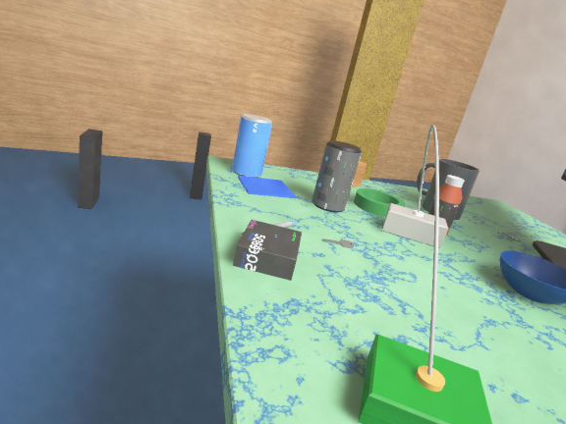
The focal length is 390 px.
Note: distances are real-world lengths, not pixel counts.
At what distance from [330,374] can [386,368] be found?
50 mm

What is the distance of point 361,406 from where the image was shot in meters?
0.30

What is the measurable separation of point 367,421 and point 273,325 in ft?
0.41

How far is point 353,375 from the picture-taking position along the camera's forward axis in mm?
338

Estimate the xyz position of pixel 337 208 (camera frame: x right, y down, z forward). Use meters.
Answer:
(0.101, -0.006, 0.720)

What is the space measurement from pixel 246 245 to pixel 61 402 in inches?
32.58

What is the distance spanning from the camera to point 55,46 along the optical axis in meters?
2.42

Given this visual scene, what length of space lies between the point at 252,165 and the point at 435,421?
1.992ft

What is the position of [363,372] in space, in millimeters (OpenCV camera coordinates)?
(71, 142, 344)

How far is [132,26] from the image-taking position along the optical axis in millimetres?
2549

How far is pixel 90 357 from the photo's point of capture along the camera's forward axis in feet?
3.61

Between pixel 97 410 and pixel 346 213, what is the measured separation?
786 millimetres

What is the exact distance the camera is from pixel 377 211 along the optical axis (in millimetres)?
762

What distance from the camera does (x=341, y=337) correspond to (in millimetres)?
384

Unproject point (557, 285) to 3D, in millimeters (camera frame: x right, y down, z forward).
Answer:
(410, 109, 583)

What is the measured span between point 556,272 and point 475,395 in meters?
0.40

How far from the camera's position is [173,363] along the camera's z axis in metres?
1.15

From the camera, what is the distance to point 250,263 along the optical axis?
46.1cm
